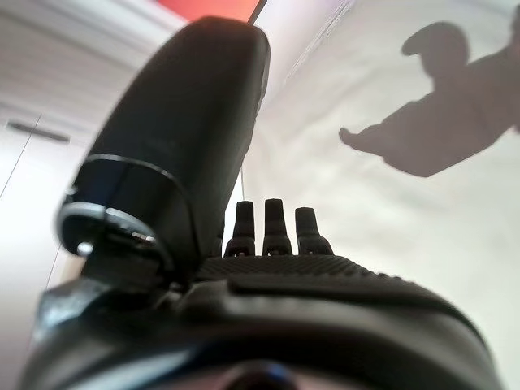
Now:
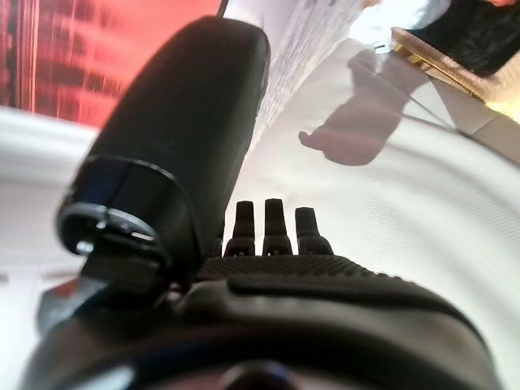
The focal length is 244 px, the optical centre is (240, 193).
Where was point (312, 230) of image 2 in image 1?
on the gripper
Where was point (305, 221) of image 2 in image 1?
on the gripper
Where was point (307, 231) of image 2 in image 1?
on the gripper
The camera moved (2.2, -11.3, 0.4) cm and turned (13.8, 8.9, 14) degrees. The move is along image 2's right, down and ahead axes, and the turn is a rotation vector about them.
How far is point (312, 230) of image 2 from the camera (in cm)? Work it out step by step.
In image 1: it moves with the camera, so can't triangulate
Depth ≈ 14.0 cm
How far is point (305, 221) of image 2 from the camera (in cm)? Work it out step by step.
In image 1: it moves with the camera, so can't triangulate
Depth ≈ 14.8 cm
